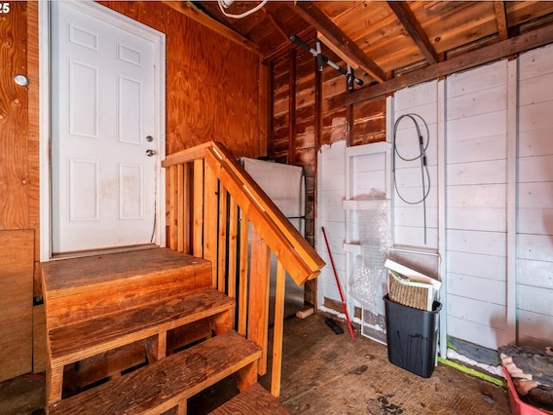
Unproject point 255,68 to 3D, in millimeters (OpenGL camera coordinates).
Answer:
(-272, 1823, -3268)

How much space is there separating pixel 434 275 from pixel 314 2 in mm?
2148

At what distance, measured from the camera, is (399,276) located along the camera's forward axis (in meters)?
2.00

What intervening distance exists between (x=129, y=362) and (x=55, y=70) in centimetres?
219

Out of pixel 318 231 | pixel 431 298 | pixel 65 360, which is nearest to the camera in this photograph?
pixel 65 360

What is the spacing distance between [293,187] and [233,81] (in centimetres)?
150

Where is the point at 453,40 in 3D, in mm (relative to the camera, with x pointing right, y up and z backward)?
(1326, 1250, -1861)

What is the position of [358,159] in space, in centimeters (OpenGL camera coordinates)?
(84, 49, -253)

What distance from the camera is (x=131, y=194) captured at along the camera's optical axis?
7.47ft

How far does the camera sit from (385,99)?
7.71 feet

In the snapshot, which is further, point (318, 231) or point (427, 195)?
point (318, 231)

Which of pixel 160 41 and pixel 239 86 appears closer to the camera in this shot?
pixel 160 41

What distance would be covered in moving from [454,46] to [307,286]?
2.64m

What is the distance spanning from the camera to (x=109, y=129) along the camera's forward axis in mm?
2148

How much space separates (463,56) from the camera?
6.16 feet

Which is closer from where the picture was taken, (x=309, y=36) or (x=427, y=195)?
(x=427, y=195)

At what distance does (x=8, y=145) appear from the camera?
5.66 feet

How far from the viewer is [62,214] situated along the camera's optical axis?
195 centimetres

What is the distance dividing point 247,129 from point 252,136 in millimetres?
117

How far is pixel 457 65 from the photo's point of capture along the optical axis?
191 centimetres

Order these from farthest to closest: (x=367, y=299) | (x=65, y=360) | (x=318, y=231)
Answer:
1. (x=318, y=231)
2. (x=367, y=299)
3. (x=65, y=360)

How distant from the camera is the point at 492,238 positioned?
1.81 m

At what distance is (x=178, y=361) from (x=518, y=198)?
2.35 meters
